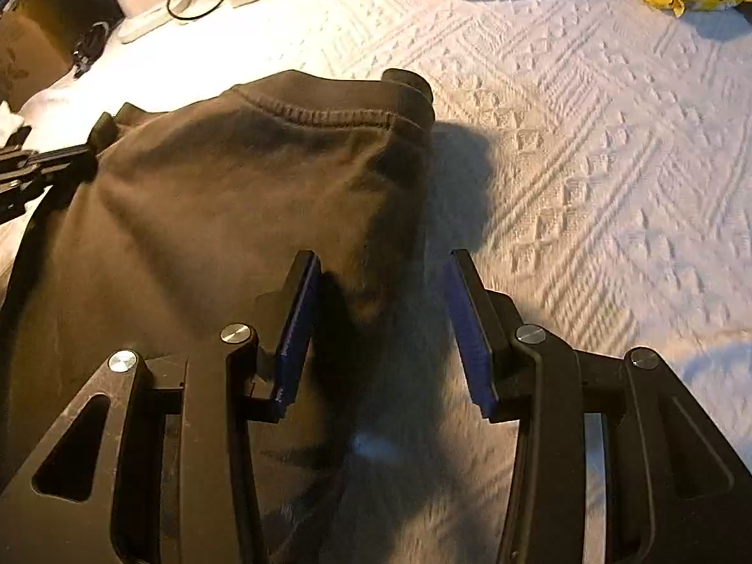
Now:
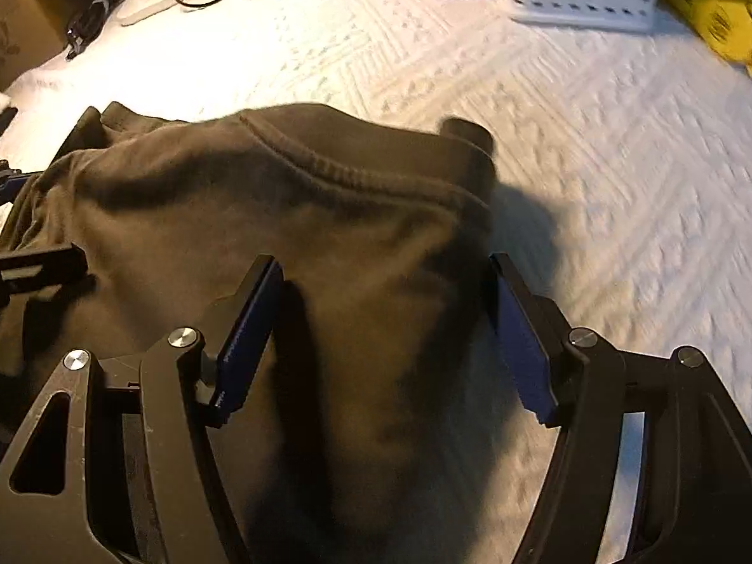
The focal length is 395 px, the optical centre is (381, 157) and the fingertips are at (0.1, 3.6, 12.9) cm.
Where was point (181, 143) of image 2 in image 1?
[187, 115]
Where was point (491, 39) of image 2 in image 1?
[440, 15]
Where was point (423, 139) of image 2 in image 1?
[372, 85]
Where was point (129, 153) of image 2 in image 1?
[145, 132]
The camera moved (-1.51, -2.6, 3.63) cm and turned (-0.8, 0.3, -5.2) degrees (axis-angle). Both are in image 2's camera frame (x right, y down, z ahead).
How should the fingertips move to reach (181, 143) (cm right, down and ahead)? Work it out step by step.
Match in image 1: (187, 115)
Lens distortion: too large to triangulate
Depth: about 14.3 cm
Right of the camera: about -8.0 cm
Down from the camera: about -0.6 cm
Offset = (right, down, depth) - fingertips = (-8.0, -0.6, 14.3) - (0.1, 3.6, 12.9) = (-8.1, -4.2, 1.4) cm
Between the fingers? no
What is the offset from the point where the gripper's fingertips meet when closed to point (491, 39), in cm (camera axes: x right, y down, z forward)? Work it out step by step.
Match in image 1: (440, 15)
Lens distortion: small
Corrected for the turn = (440, 15) rotated by (0.8, -0.3, 5.2) degrees = (451, 15)
Disparity in x = 451 - 491 = -40 px
Pixels from centre = 451 - 381 = 70 px
Depth = (focal length * move right - pixels from centre * move ahead) / disparity = (395 * (-1.51) - 70 * 3.63) / (-40) = (-596.45 - 254.1) / (-40) = -850.55 / (-40) = 21.3 cm
Right of the camera: about 6.2 cm
Down from the camera: about -6.8 cm
Offset = (right, down, depth) - fingertips = (6.2, -6.8, 21.3) - (0.1, 3.6, 12.9) = (6.1, -10.4, 8.4) cm
Between the fingers? no
